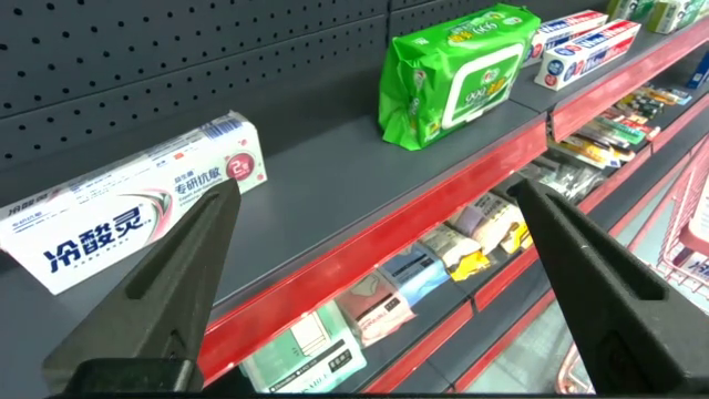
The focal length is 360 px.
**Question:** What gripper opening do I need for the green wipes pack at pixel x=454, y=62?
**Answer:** roughly 10.8 centimeters

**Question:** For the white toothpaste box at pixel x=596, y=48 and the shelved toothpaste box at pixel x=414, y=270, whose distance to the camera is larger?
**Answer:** the shelved toothpaste box

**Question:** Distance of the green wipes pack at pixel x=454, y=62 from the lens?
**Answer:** roughly 33.6 centimeters

